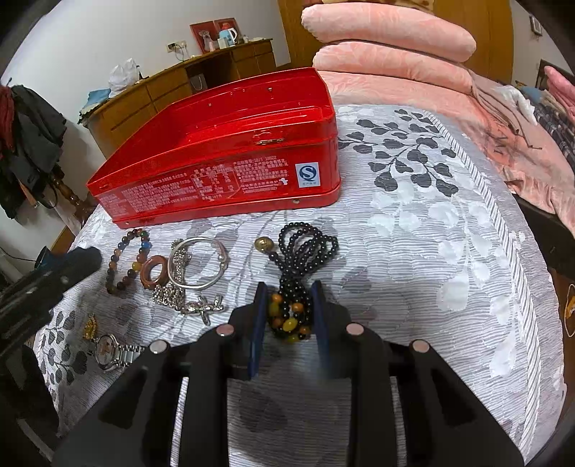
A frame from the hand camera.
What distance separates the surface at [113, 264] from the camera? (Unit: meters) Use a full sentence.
The range from the camera to the surface at [113, 264] is 0.17 m.
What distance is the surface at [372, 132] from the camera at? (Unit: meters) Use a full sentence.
Along the camera's viewing axis, the surface at [372, 132] is 0.23 m out.
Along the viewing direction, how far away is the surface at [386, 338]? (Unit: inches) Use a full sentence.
The z-distance from the camera to the surface at [386, 338] is 4 in.
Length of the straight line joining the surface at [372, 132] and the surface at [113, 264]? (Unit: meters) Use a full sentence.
Between the surface at [372, 132] and the surface at [113, 264], the distance is 0.31 m.
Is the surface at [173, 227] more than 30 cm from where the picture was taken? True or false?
false
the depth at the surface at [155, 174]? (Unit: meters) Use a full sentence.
Measured from the camera, the surface at [155, 174] is 0.14 m away.
